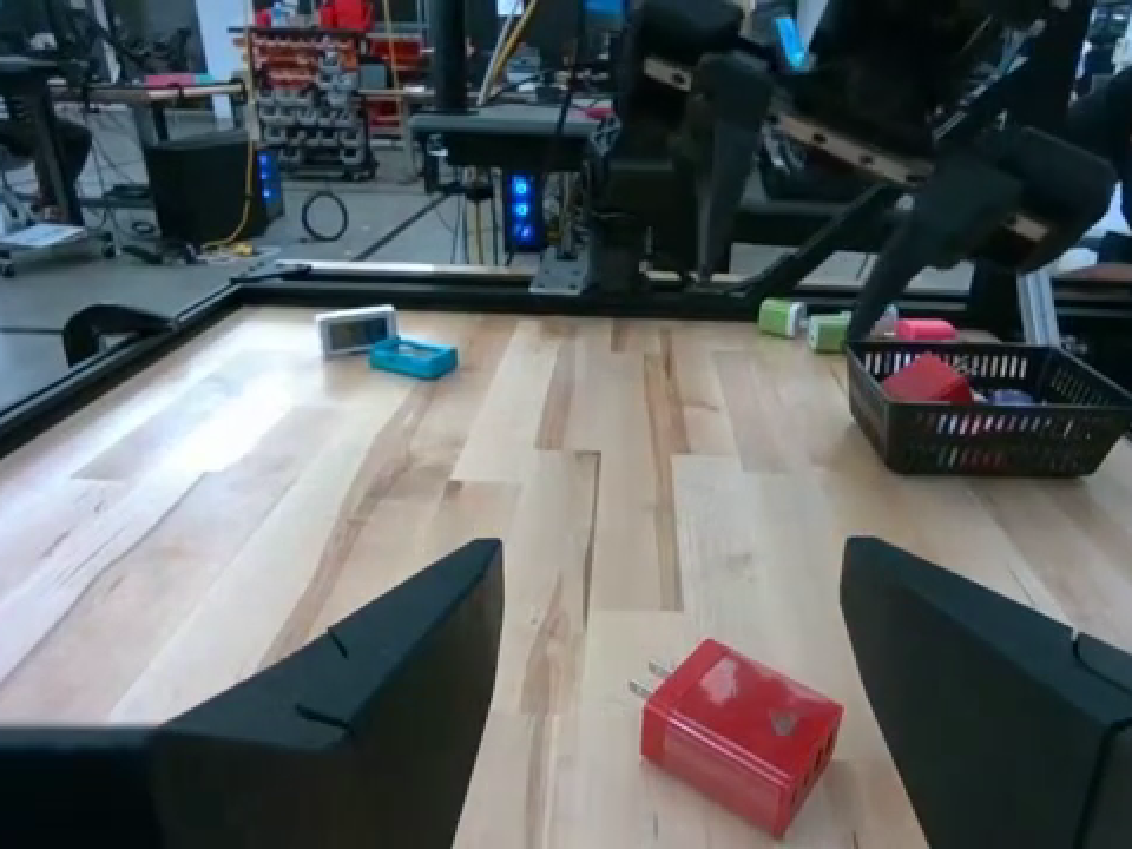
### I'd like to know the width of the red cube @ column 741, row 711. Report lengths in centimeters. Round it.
Edge to edge, the red cube @ column 741, row 711 spans 6 cm.

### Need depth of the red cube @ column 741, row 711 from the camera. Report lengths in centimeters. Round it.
Along the camera's viewing axis, the red cube @ column 741, row 711 is 25 cm out.

